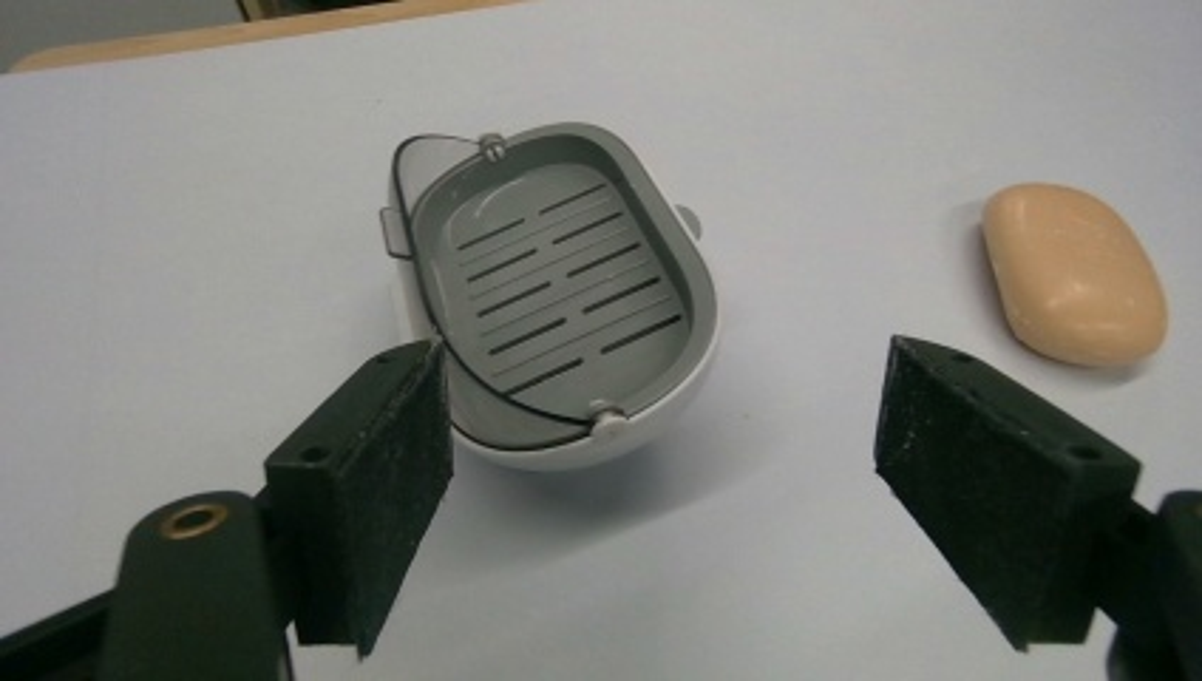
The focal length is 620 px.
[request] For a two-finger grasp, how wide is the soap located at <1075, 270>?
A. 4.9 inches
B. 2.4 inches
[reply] B.
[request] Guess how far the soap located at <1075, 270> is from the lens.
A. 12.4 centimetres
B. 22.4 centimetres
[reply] B.
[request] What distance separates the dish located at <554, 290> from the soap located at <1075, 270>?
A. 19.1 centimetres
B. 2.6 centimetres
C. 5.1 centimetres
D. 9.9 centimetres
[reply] A.
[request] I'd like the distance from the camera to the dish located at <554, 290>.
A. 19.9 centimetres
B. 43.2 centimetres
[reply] A.
